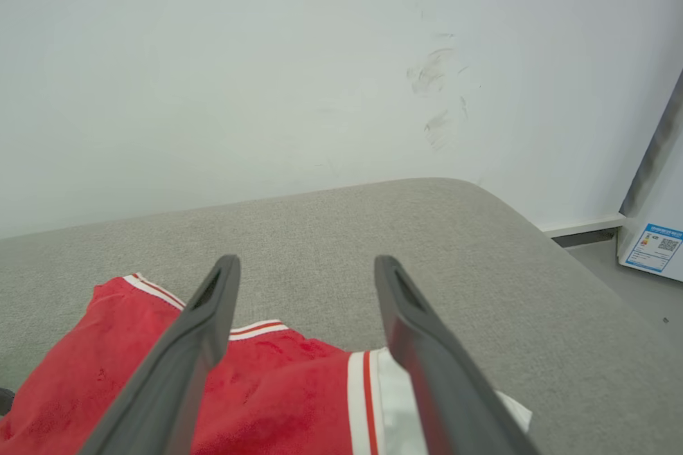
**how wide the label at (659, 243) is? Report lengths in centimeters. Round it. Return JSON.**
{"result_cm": 8}

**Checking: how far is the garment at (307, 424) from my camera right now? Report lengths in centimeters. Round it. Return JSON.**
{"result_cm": 17}

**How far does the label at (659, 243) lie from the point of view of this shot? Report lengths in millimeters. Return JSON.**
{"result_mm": 722}

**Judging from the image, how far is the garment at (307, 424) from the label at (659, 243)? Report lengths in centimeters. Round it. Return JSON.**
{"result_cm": 98}

